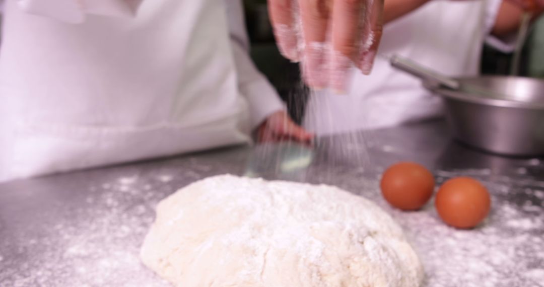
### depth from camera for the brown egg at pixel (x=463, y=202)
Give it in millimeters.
632 mm

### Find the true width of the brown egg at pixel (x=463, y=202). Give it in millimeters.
45 mm

